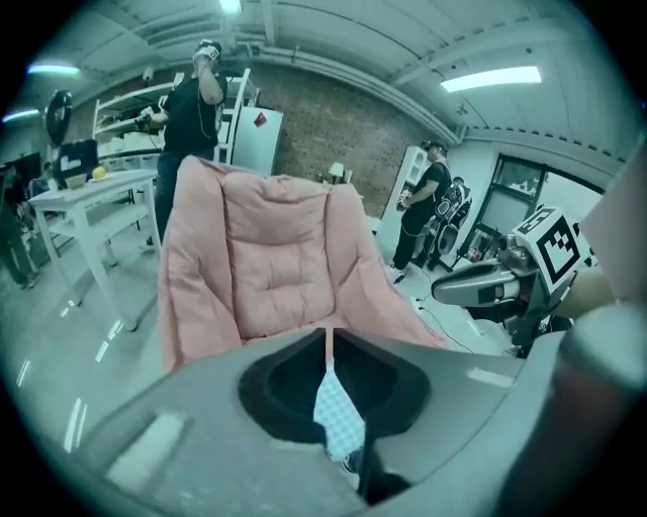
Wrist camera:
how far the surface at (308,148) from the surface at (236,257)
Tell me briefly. I get 2.48 m.
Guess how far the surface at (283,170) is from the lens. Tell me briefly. Looks like 2.32 m.
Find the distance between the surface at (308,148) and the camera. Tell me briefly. Depth: 2.22 m.
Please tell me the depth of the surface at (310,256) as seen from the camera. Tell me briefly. It's roughly 0.57 m from the lens.
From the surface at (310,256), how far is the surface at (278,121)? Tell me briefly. 1.91 m
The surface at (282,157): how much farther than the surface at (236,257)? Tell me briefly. Depth difference is 1.78 m.
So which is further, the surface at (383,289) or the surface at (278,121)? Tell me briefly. The farther one is the surface at (278,121).
